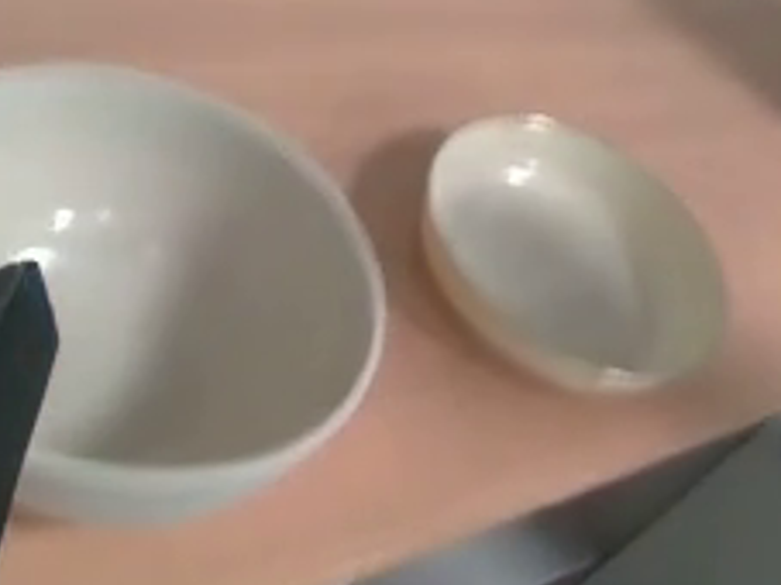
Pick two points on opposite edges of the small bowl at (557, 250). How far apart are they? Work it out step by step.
Physical span ≈ 12.8 cm
Edges: (434, 161), (707, 359)
Span in pixels = √((707 - 434)² + (359 - 161)²) = 337 px
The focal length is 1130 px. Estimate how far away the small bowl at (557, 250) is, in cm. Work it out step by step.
Distance = focal length · physical span / span in pixels = 1130 · 12.8 / 337 = 42.9 cm
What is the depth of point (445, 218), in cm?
41.4
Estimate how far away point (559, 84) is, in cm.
52.6
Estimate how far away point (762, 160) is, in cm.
55.6
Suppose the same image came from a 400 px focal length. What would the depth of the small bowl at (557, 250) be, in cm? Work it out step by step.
Distance = focal length · physical span / span in pixels = 400 · 12.8 / 337 = 15.2 cm
